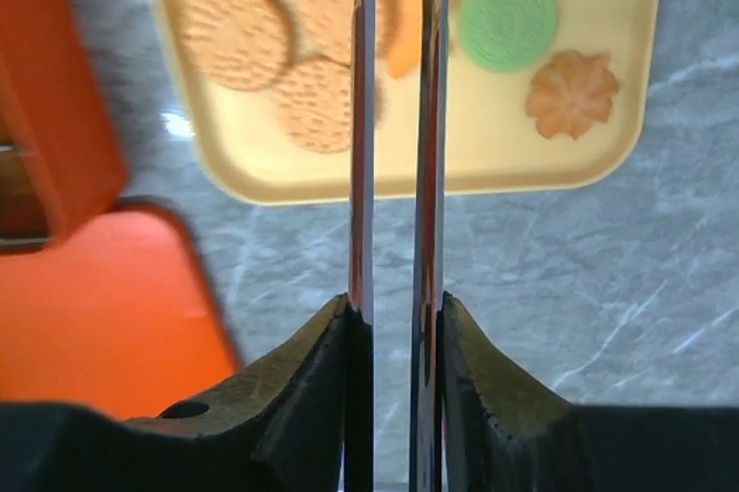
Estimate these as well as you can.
> Suppose another picture is butted against this photo's right edge. Is the green cookie at 507,16 nearer that shared border than the opposite edge?
yes
> If the orange flower cookie at 571,90 were nudged away from the picture's centre line, which way would it travel, right or left?
right
> Ranked by vertical place in the image, with rank 1 nearest the top edge, which of the orange flower cookie at 571,90 or the green cookie at 507,16 has the higher-numbered rank?
the orange flower cookie
